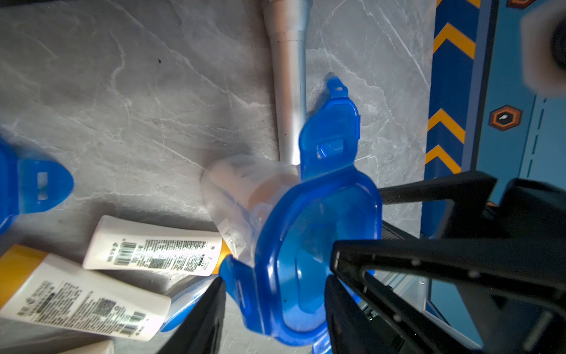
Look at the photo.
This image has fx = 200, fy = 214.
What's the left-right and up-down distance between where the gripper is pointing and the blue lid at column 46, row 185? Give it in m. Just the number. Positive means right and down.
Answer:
(-0.161, -0.019)
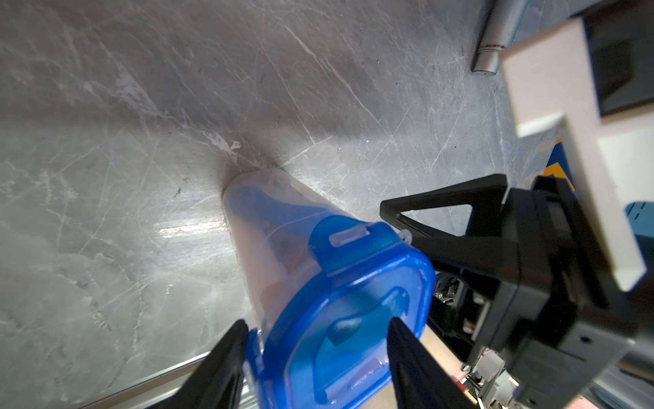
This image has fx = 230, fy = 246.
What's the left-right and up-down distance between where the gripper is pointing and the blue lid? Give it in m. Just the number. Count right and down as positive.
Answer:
(0.001, 0.005)
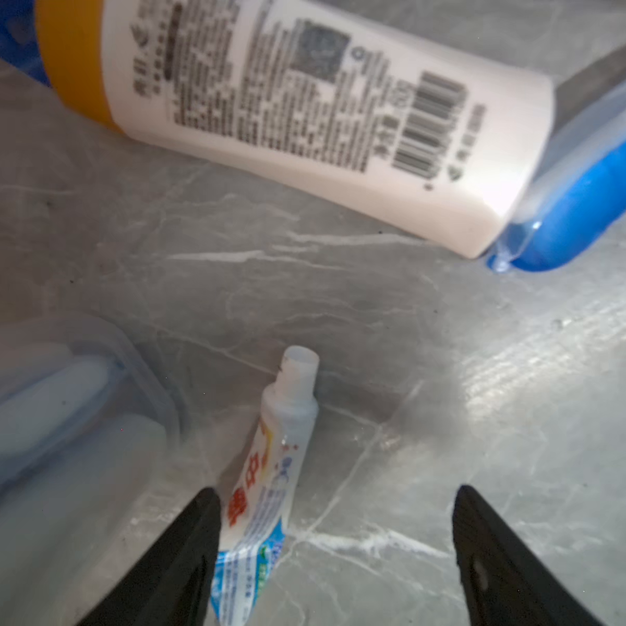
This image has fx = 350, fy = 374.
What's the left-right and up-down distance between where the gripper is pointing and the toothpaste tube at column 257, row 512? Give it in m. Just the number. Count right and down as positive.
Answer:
(-0.025, 0.014)
